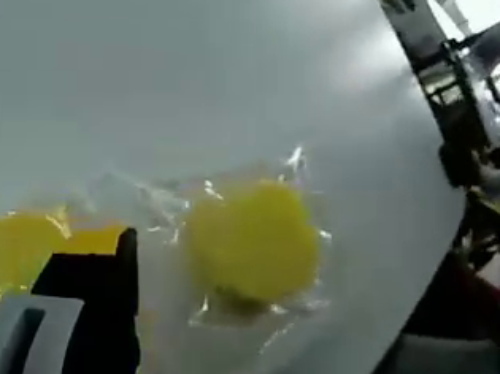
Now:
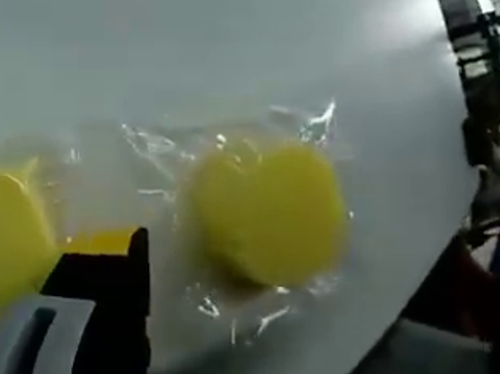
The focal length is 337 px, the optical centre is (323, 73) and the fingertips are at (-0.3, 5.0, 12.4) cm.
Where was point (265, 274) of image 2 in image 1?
[254, 292]
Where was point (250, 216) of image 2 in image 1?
[238, 242]
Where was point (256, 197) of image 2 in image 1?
[241, 226]
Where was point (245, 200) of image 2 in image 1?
[232, 229]
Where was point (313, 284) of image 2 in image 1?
[305, 305]
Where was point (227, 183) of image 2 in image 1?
[214, 218]
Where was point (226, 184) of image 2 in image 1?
[213, 219]
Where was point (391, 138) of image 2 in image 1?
[365, 172]
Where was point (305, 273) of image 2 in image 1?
[294, 289]
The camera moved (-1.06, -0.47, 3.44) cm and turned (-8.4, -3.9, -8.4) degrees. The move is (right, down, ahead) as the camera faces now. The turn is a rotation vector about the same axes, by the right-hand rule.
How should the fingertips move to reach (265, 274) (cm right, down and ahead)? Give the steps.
Same point in image 1: (254, 292)
Lens distortion: too large to triangulate
Depth by eye ≈ 13.6 cm
Right of the camera ≈ -2.7 cm
Down from the camera ≈ 9.4 cm
From the fingertips = (right, down, depth) - fingertips = (-2.7, 9.4, 13.6) - (-0.3, 5.0, 12.4) = (-2.4, 4.4, 1.2) cm
Is that point where the fingertips would close? no
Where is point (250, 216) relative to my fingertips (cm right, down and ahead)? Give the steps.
Same point in image 1: (238, 242)
Lens distortion: too large to triangulate
Depth by eye ≈ 13.9 cm
Right of the camera ≈ -3.3 cm
Down from the camera ≈ 6.4 cm
From the fingertips = (right, down, depth) - fingertips = (-3.3, 6.4, 13.9) - (-0.3, 5.0, 12.4) = (-3.0, 1.4, 1.5) cm
Is that point where the fingertips would close? maybe
